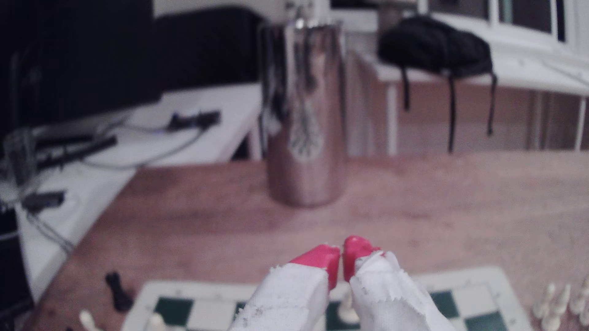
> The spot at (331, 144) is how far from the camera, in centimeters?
37.6
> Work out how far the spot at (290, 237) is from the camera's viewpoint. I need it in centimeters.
34.5
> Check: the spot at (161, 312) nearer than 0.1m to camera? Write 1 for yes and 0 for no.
0
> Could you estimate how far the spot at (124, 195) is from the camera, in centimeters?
41.6
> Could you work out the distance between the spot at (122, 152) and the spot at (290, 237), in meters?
0.377
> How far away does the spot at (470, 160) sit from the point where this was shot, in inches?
18.5
